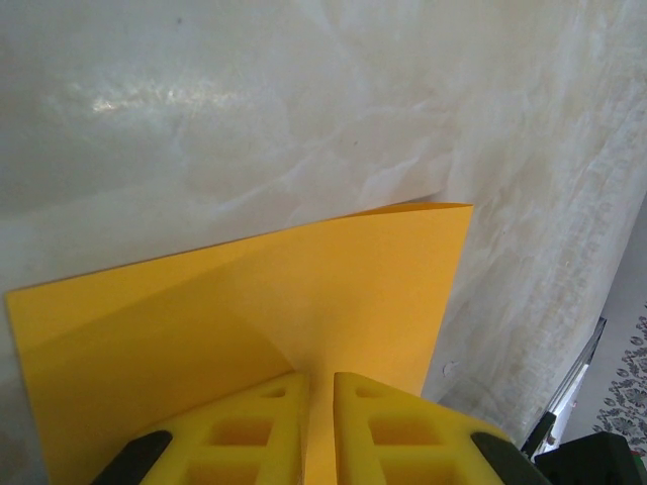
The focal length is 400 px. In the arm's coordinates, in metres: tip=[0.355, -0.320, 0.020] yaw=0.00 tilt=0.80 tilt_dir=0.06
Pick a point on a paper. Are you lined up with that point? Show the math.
Paper: at (128, 346)
Going straight down, the gripper lands at: (313, 386)
Error right in the image: about -0.038 m
Error up in the image: about 0.032 m
Image right, in the arm's axes = (cos(yaw), sin(yaw)) = (cos(0.00), sin(0.00)) = (1.000, 0.000)
Image up, in the arm's axes = (-sin(yaw), cos(yaw)) = (0.000, 1.000)
Move = error right * image right + error up * image up = -0.038 * (1.000, 0.000) + 0.032 * (0.000, 1.000) = (-0.038, 0.032) m
Target = tip + move = (0.355, -0.320) + (-0.038, 0.032) = (0.317, -0.288) m
Distance to move = sqrt((-0.038)^2 + 0.032^2) = 0.050 m
Lined up (within 0.02 m)? 0.050 >= 0.02, so no
